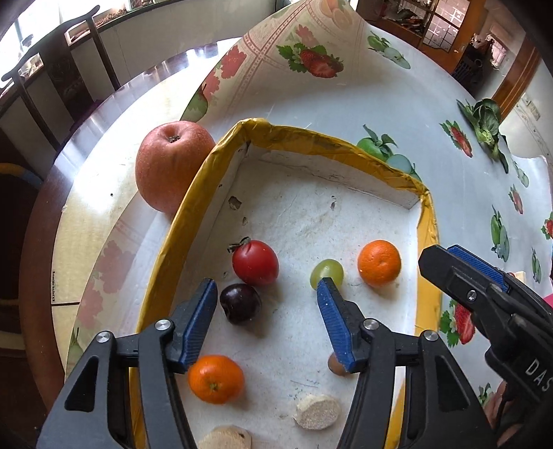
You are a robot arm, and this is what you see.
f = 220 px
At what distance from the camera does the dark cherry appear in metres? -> 0.127m
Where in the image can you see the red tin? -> This image doesn't seem to have a red tin in it.
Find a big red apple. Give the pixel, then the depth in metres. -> (173,164), 0.125m
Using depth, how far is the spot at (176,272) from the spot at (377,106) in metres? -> 0.280m
